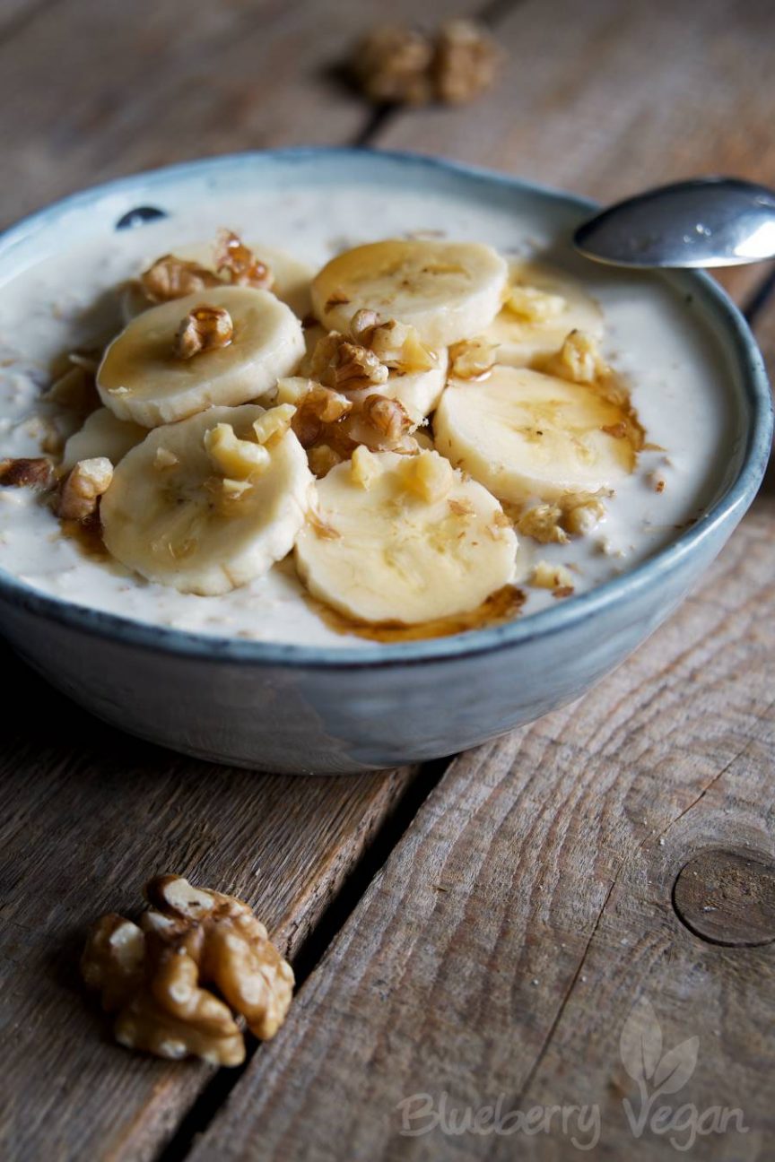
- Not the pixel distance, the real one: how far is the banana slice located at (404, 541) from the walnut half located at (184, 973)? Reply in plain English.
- My estimate is 0.076 metres.
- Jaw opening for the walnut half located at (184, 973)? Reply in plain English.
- Roughly 0.032 metres.
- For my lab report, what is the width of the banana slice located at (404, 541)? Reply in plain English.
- Best guess: 0.034 metres.
